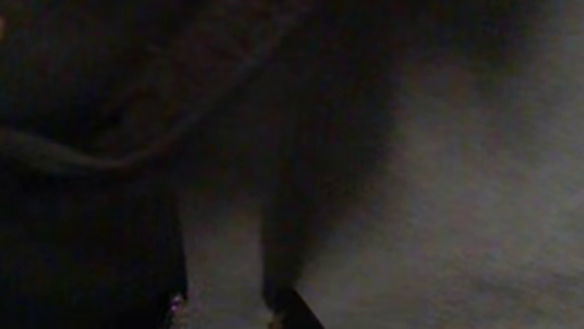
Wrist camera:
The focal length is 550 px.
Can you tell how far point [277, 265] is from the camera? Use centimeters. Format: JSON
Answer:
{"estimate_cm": 10.7}
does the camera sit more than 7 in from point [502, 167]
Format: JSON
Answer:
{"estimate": false}
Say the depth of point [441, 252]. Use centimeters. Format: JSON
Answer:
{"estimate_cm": 11.4}
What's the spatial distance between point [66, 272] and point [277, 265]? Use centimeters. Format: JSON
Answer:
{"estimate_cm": 4.0}
